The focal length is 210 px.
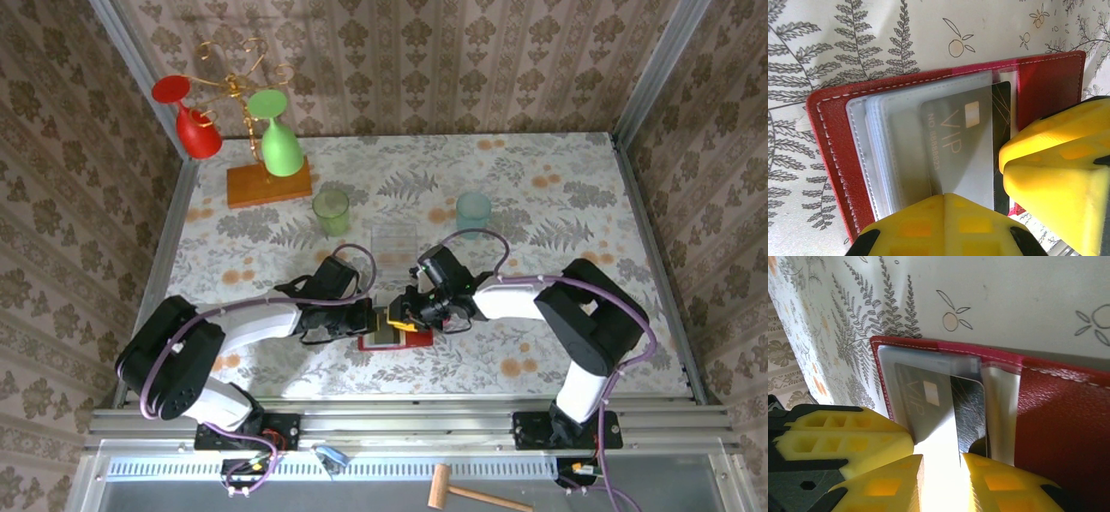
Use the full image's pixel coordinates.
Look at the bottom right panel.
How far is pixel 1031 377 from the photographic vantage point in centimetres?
6.2

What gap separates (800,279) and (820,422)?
0.612ft

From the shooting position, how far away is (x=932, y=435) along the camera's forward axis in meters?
0.108

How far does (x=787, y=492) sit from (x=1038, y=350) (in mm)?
115

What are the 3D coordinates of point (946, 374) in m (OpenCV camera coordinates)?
(0.002, -0.004, 0.084)

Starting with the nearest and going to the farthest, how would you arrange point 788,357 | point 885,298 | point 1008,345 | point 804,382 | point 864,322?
point 1008,345 < point 885,298 < point 864,322 < point 788,357 < point 804,382

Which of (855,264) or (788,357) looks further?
(788,357)

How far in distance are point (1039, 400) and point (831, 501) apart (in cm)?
6.6

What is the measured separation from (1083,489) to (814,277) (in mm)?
238

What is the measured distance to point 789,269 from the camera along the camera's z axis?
23.8cm

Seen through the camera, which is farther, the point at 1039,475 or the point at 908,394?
the point at 908,394

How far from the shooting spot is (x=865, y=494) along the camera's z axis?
0.061 meters

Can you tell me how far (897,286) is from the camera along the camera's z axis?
0.103 meters

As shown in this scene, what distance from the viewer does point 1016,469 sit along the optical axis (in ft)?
0.238

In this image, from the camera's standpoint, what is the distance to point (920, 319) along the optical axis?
9.9 centimetres

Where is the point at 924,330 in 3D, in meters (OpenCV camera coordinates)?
(-0.008, -0.026, 0.101)

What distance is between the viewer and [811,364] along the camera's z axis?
0.355 meters
